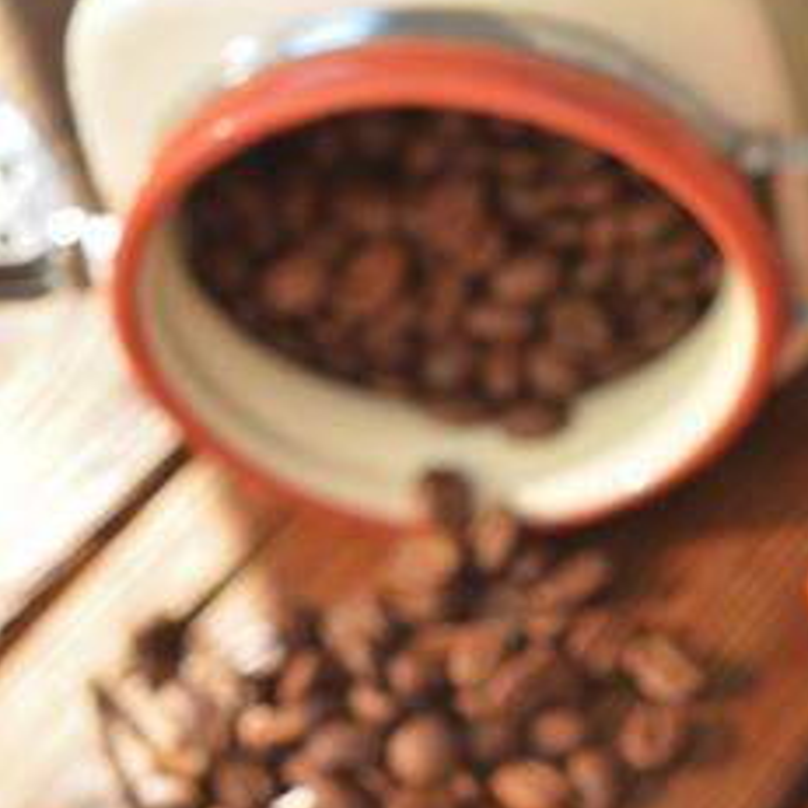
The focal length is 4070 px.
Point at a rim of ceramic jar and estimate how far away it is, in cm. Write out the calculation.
Location: (477, 96)
Edges: (134, 201), (778, 257)
Apparent size = √((778 - 134)² + (257 - 201)²) = 646 px
Real size ≈ 10.2 cm
Depth = focal length × real size / apparent size = 4070 × 10.2 / 646 = 64.3 cm
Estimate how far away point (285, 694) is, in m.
0.69
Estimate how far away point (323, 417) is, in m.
0.71
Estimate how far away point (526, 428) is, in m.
0.71
